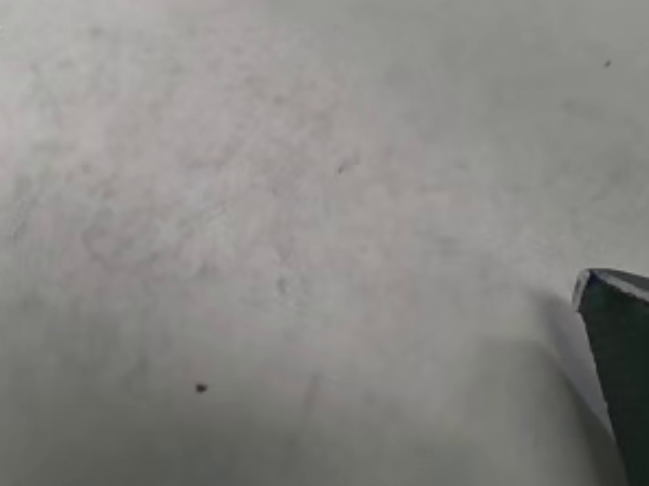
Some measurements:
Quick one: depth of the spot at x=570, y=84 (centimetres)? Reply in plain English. From the viewpoint of this photo, the spot at x=570, y=84 is 14.0 centimetres away.
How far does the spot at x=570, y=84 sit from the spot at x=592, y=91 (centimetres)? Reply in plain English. The actual distance between the spot at x=592, y=91 and the spot at x=570, y=84 is close to 0.3 centimetres.
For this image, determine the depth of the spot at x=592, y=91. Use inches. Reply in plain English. The distance from the camera to the spot at x=592, y=91 is 5.5 inches.
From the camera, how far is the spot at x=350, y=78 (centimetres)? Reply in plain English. The range from the camera to the spot at x=350, y=78 is 13.5 centimetres.
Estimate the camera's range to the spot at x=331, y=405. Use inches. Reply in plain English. The spot at x=331, y=405 appears at a camera distance of 4.1 inches.
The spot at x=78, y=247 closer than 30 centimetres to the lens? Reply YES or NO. YES
